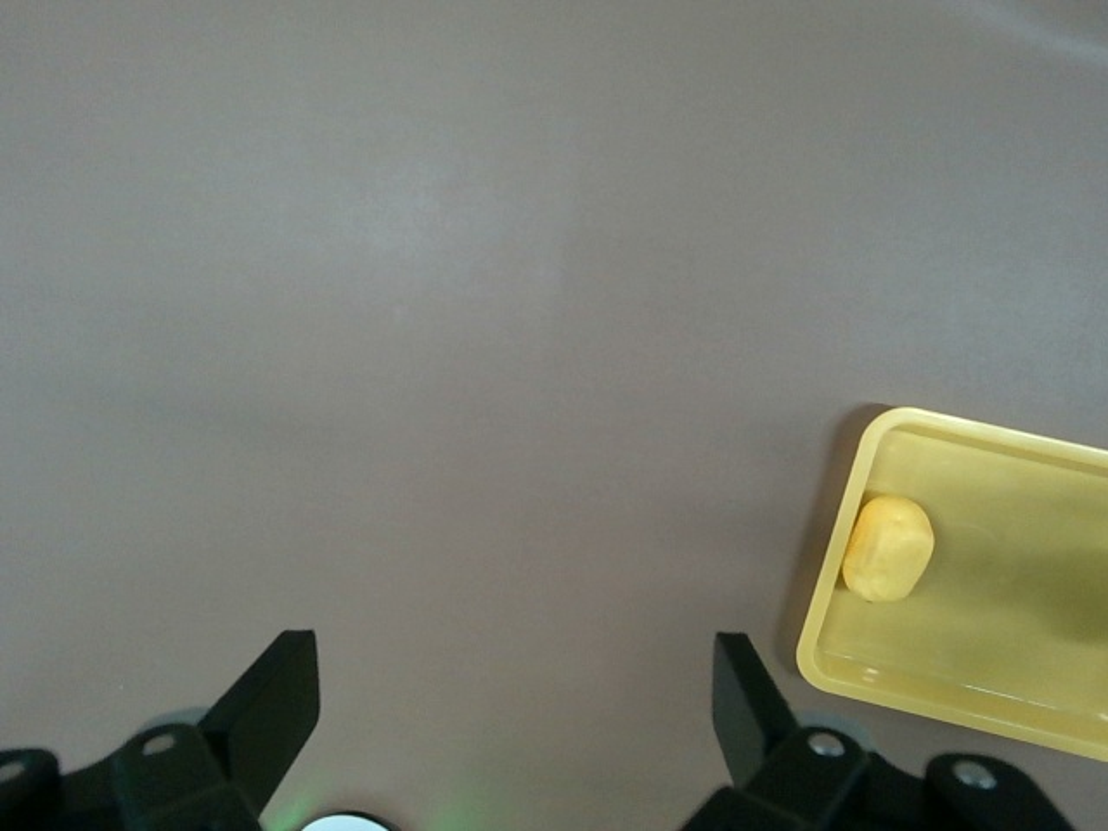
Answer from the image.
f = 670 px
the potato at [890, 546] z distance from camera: 556 mm.
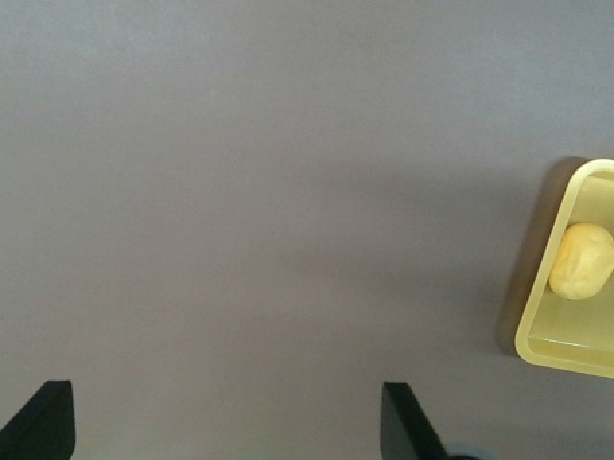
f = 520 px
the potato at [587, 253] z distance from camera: 601 mm.
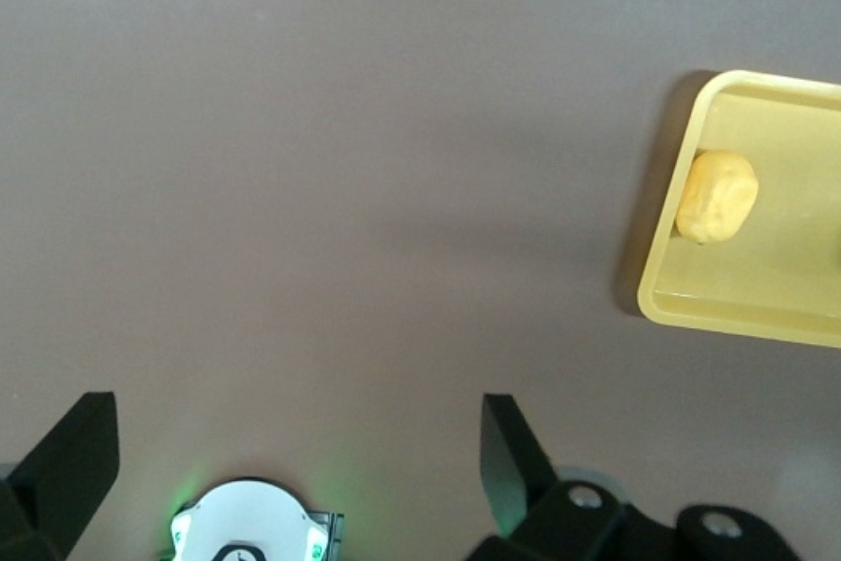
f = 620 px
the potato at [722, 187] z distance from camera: 587 mm.
